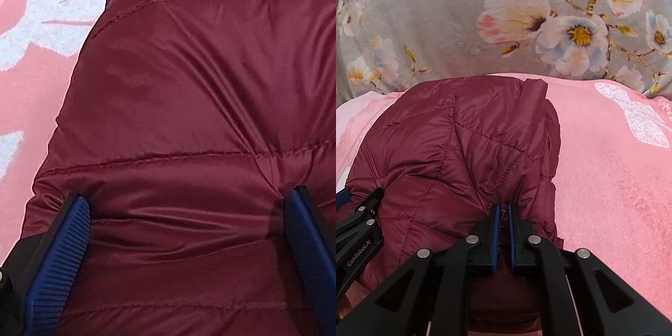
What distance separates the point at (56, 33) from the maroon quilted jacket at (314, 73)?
It comes to 20.4 centimetres.
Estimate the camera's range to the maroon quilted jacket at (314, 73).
Depth: 11.1 centimetres.
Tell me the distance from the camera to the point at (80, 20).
26.2 centimetres.
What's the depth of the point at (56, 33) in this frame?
Around 25.7 centimetres.
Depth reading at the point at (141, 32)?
Close to 12.9 centimetres.
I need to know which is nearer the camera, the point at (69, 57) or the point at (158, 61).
The point at (158, 61) is nearer the lens.
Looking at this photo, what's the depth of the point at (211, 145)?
That's 11.6 centimetres.
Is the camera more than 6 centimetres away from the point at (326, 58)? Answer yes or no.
Yes
